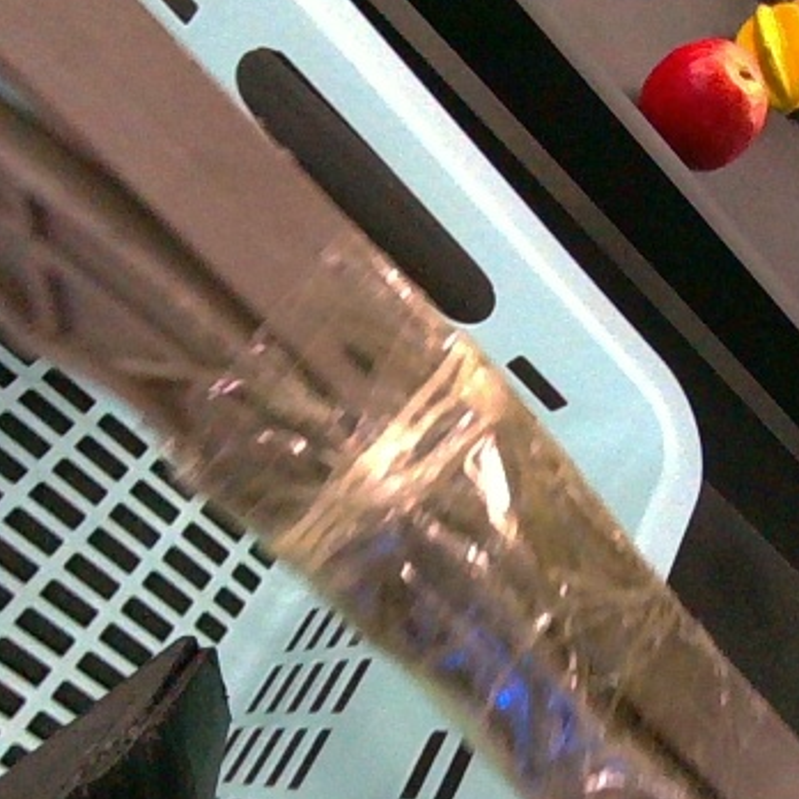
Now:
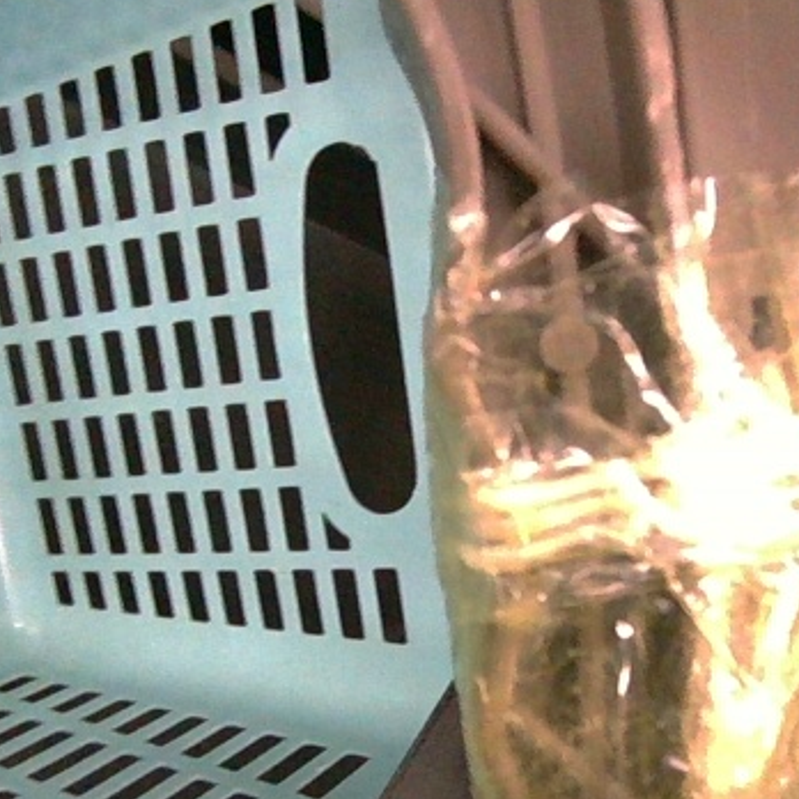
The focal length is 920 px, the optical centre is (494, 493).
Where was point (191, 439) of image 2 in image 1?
hidden
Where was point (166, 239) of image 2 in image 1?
hidden
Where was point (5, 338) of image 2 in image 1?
hidden
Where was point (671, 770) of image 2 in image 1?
moved
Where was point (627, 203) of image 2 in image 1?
moved
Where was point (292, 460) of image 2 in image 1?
hidden
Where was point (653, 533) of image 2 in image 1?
moved
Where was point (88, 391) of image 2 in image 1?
hidden
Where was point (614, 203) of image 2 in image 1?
moved
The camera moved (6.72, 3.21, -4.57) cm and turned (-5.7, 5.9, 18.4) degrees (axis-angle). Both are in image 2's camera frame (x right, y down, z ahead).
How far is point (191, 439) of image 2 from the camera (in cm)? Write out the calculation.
In image 1: hidden, so can't triangulate
Estimated depth ≈ 29.7 cm
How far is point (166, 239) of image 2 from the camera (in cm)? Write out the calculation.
In image 1: hidden, so can't triangulate
Estimated depth ≈ 29.6 cm
